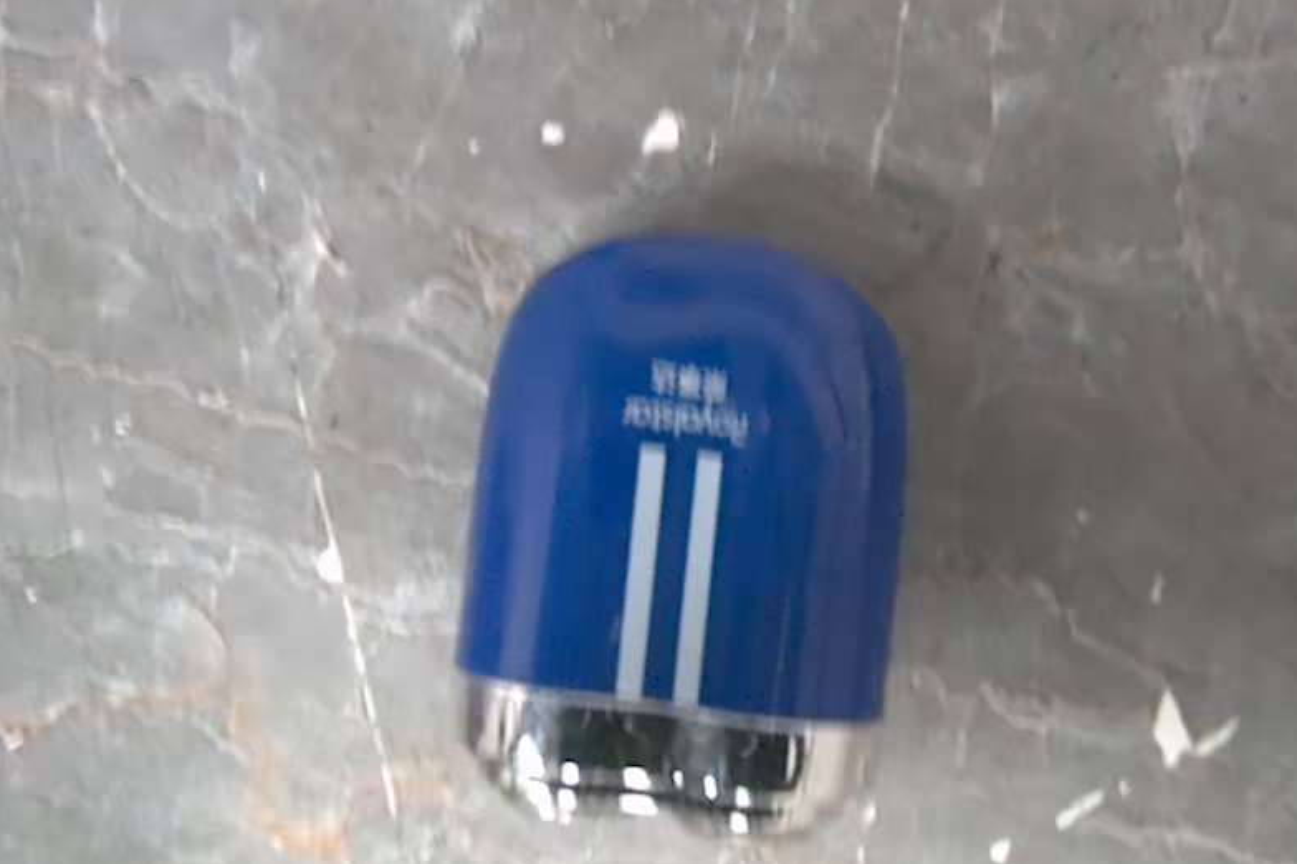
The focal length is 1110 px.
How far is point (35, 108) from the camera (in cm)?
16.8
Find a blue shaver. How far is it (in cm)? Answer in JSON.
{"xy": [690, 472], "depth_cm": 13.3}
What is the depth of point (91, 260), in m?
0.168
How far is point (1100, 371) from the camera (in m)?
0.165
